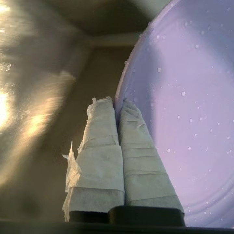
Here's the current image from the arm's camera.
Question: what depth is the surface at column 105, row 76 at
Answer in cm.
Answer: around 36.8 centimetres

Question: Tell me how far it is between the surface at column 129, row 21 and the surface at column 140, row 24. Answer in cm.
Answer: around 1.8 centimetres

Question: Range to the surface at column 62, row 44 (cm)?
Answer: around 41.2 centimetres

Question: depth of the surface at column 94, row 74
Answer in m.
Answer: around 0.397 metres

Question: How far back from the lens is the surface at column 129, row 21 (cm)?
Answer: around 31.1 centimetres

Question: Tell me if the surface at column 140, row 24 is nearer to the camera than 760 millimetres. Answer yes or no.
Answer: yes

